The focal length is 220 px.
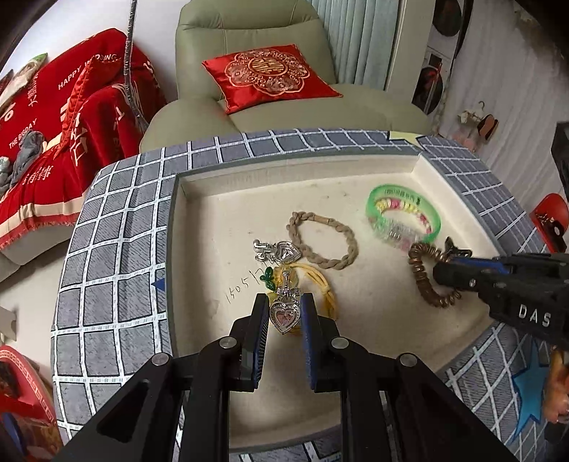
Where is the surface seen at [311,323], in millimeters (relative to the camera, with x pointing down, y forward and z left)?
(40, 91, -12)

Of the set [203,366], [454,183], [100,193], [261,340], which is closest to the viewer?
[203,366]

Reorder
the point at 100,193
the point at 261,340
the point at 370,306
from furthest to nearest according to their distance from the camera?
the point at 100,193, the point at 370,306, the point at 261,340

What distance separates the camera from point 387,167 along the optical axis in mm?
246

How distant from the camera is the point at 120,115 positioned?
458mm

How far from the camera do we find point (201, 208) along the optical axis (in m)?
0.20

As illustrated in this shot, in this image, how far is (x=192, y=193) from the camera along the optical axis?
198 mm

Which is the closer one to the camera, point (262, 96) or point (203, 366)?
point (203, 366)

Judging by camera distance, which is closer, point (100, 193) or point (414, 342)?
point (414, 342)

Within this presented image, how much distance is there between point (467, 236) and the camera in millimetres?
190

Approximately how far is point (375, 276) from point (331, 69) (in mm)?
1198

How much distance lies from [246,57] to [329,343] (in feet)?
3.03

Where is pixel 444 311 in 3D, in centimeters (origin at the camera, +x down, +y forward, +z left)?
(6.5, 14.2, -13.3)

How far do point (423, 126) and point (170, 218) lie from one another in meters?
0.83

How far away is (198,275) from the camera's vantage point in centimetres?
15.5

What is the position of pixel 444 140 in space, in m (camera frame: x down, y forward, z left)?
(-0.214, 0.385, -0.364)

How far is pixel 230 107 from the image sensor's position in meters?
0.64

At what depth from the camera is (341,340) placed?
0.08m

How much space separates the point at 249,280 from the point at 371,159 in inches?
7.35

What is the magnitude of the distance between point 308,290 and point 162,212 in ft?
0.52

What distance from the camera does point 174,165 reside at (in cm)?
25.2

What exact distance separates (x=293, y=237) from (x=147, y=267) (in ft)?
0.41
